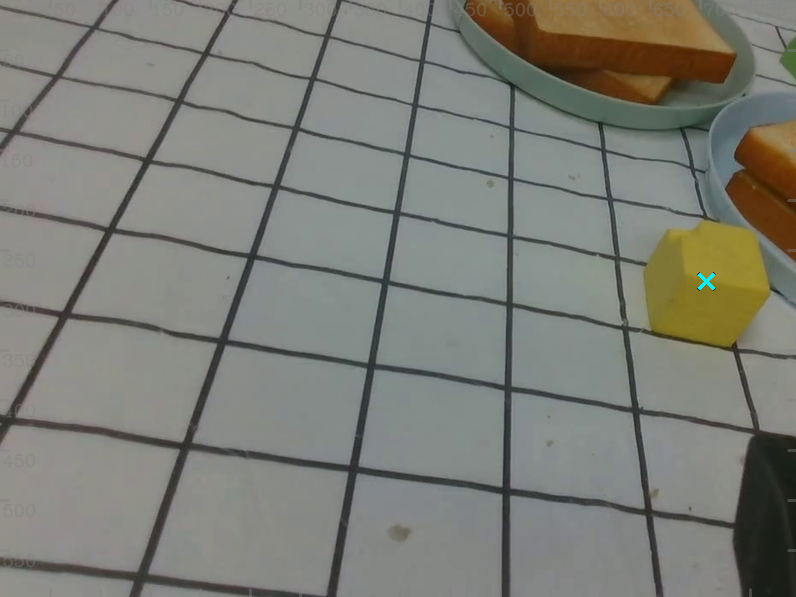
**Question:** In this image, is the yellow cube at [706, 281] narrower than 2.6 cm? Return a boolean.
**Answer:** false

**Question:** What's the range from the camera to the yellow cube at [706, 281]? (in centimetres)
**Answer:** 28.3 cm or so.

